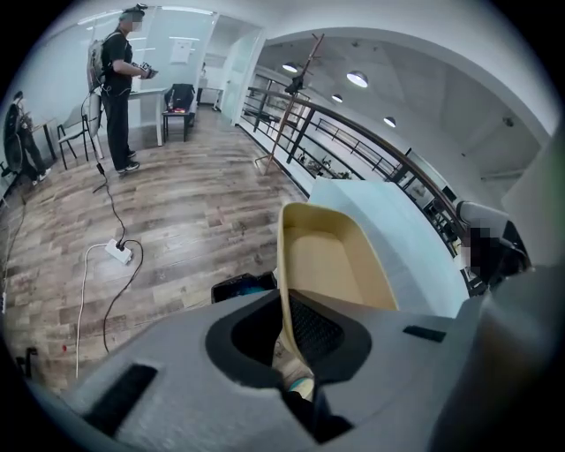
In the actual world, the surface at 189,178 is how far from the dark trash bin at pixel 237,287, in cm? No need to be exact. Leave out the unit.
119

how far away is the surface at 214,217 from the camera in this shot
Report lengths in cm. No need to be exact. Leave out the unit.
98

whether the dark trash bin at pixel 237,287 is farther from the viewer than the surface at 261,179
no

How far is the surface at 222,279 from me, looking through this camera, in cm? No need to be exact. Leave out the unit.
74

Is the surface at 198,142 at a shallower depth than the surface at 189,178?
no

From the camera, how far is the surface at 200,178, in cm? No need to be exact. Leave out the unit.
118

